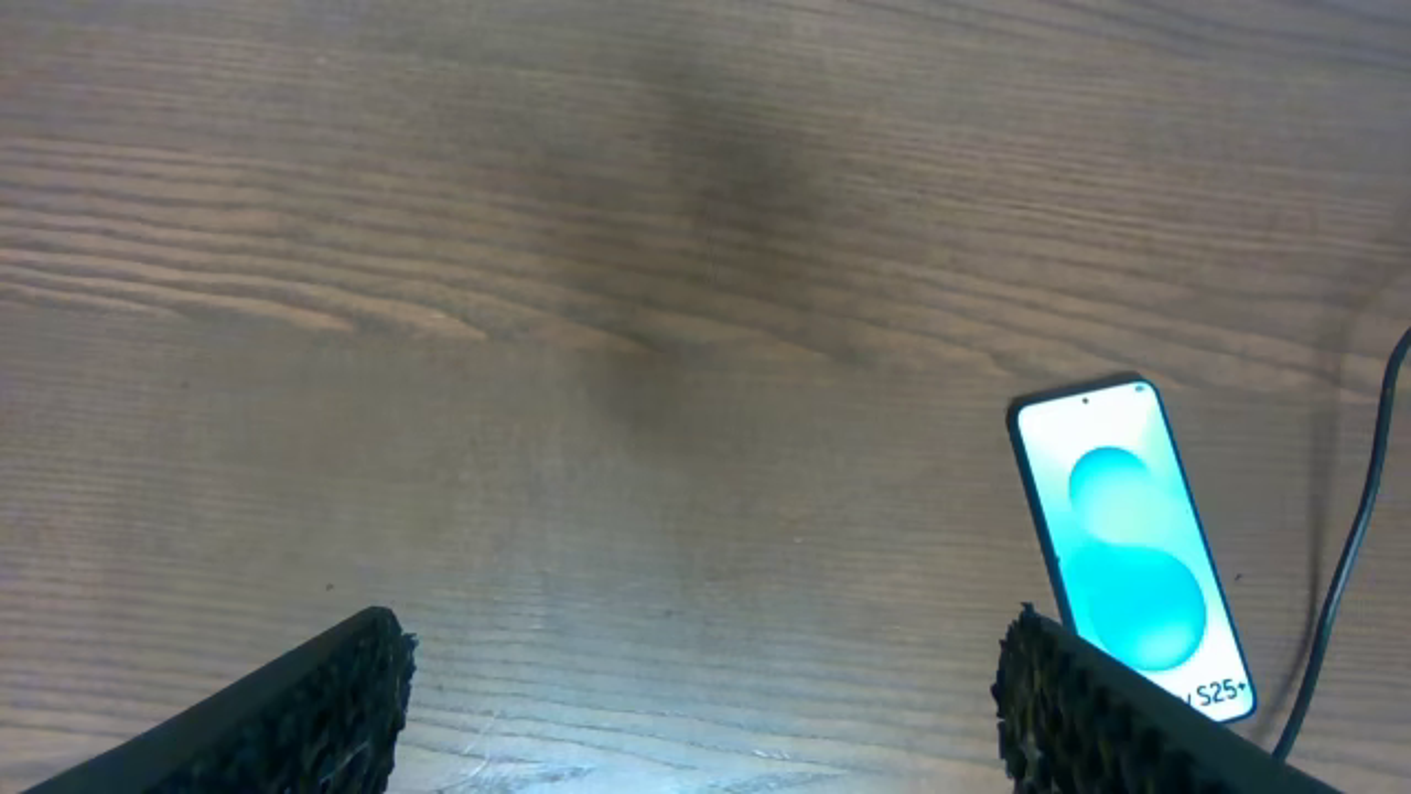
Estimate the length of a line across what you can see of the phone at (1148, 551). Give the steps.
True size ≈ 7.6 cm
Opposite edges: (1051, 584), (1202, 534)
Size in pixels = √((1202 - 1051)² + (584 - 534)²) = 159 px
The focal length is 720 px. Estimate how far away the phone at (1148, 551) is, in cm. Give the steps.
Depth = focal length × true size / size in pixels = 720 × 7.6 / 159 = 34.4 cm
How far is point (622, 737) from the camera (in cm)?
30.0
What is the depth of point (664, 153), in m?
0.354
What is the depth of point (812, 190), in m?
0.356
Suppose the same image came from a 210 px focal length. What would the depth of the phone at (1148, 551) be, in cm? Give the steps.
Depth = focal length × true size / size in pixels = 210 × 7.6 / 159 = 10.0 cm
